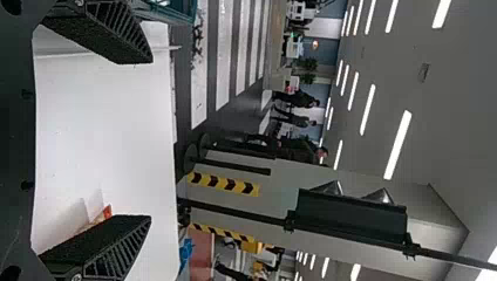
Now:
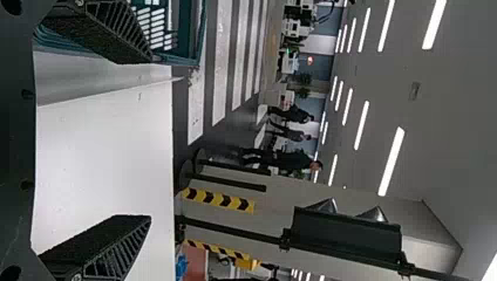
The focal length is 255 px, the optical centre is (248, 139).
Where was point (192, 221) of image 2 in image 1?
[197, 204]
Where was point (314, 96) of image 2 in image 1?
[319, 82]
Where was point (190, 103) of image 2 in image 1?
[193, 87]
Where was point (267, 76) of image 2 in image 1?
[272, 61]
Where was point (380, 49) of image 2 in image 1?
[388, 30]
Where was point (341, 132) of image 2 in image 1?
[346, 118]
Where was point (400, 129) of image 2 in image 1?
[407, 112]
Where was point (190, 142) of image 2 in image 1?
[194, 126]
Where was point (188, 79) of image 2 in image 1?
[190, 61]
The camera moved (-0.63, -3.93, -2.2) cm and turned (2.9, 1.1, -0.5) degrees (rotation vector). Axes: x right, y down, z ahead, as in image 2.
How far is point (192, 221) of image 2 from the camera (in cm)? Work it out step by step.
Match in image 1: (197, 204)
Lens distortion: small
With the camera's turn undone = (197, 204) rotated by (-2.9, -1.1, 0.5) degrees = (190, 218)
Disparity in y = 218 - 221 = -3 px, too small to triangulate
Depth by eye: about 186.2 cm
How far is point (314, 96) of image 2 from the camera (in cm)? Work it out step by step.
Match in image 1: (319, 82)
Lens distortion: small
With the camera's turn undone = (319, 82) rotated by (-2.9, -1.1, 0.5) degrees = (314, 96)
Disparity in x = 314 - 314 = 0 px, too small to triangulate
Depth by eye: about 1353.8 cm
